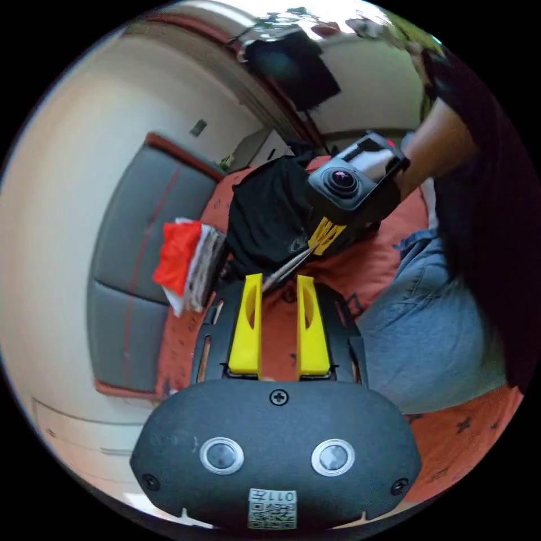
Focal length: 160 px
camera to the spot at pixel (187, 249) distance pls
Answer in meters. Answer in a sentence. The distance from the camera to the spot at pixel (187, 249) is 0.569 meters.
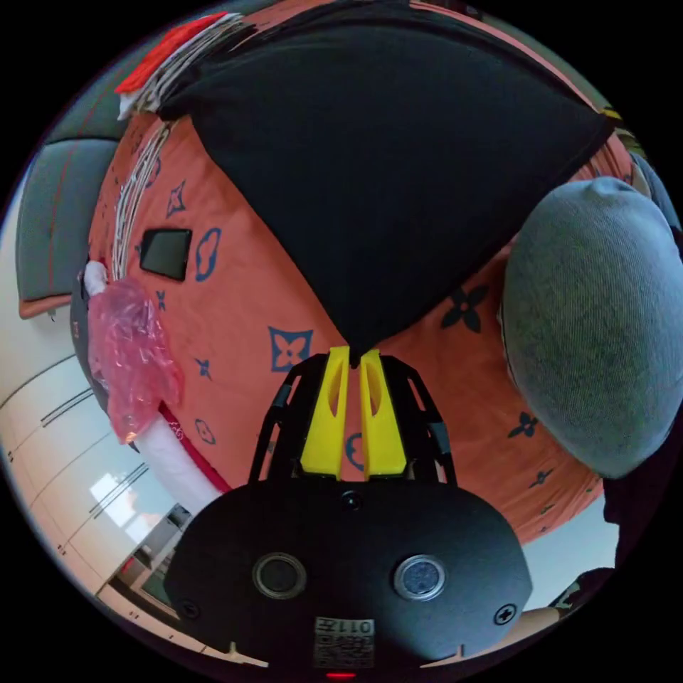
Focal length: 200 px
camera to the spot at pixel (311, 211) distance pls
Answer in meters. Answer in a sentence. The distance from the camera to the spot at pixel (311, 211) is 0.157 meters.
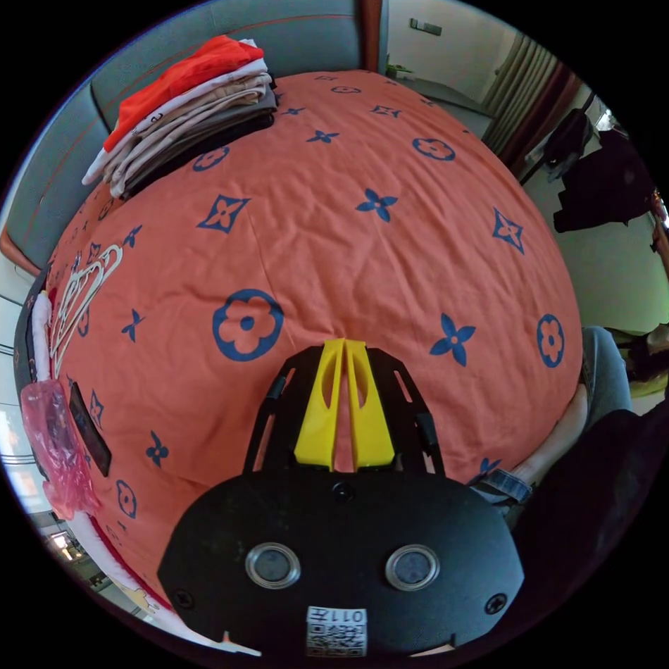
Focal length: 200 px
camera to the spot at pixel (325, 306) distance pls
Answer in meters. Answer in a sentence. The distance from the camera to the spot at pixel (325, 306) is 0.174 meters.
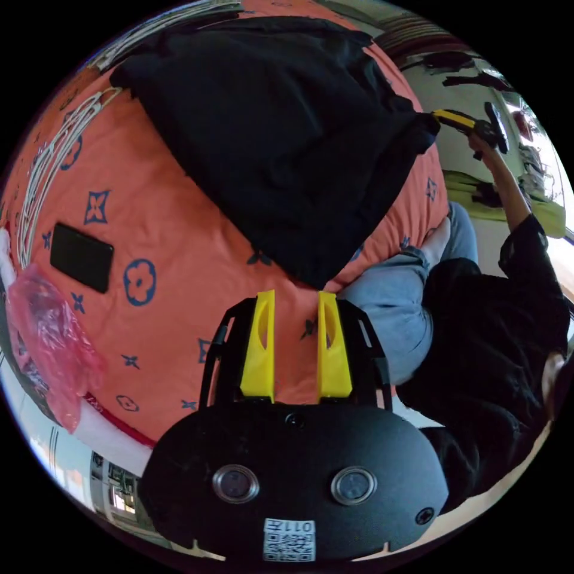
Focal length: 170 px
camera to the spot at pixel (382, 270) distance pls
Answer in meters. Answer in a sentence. The distance from the camera to the spot at pixel (382, 270) is 0.291 meters.
